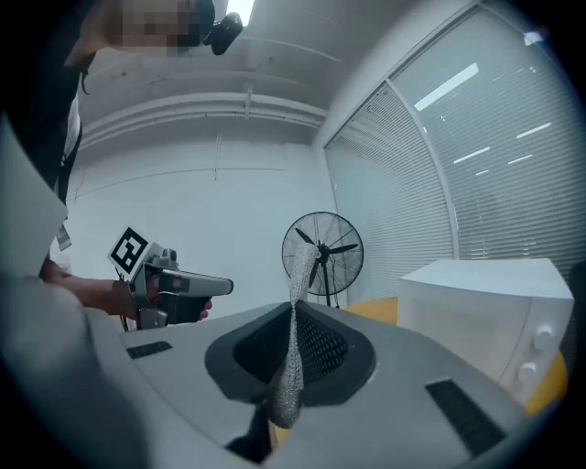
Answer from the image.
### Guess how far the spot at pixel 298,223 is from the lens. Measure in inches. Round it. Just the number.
52

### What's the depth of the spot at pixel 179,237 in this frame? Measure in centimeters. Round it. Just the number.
118

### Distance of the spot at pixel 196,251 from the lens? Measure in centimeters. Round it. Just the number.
123

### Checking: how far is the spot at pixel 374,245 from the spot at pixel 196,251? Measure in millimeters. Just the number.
1712

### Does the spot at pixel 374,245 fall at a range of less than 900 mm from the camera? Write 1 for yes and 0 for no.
0

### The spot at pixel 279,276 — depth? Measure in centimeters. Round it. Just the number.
149

